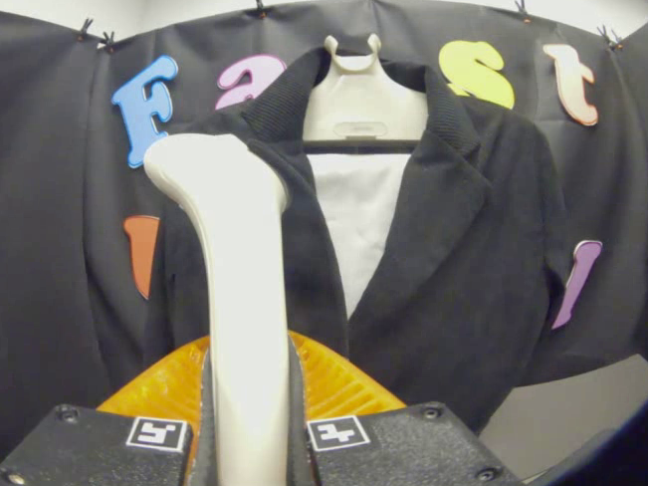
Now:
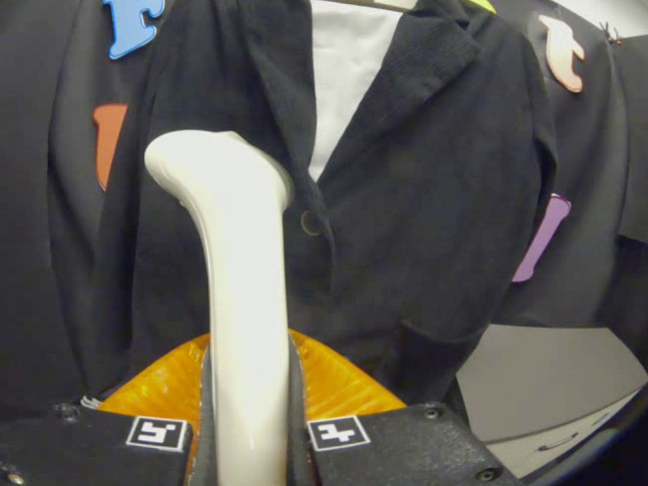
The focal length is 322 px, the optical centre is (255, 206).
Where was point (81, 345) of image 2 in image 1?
hidden
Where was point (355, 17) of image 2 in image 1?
[357, 177]
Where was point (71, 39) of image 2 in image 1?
[88, 145]
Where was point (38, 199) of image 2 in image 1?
[81, 304]
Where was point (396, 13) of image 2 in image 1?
[401, 158]
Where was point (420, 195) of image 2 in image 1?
[423, 360]
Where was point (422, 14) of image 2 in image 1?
[429, 161]
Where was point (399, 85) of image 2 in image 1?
[403, 265]
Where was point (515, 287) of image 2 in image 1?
[552, 333]
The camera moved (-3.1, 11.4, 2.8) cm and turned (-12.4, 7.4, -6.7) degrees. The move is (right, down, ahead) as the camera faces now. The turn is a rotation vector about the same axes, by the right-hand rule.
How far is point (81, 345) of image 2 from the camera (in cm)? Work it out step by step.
In image 1: hidden, so can't triangulate
Depth: about 90.6 cm
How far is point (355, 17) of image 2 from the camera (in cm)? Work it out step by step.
In image 1: (357, 177)
Lens distortion: too large to triangulate
Depth: about 21.9 cm
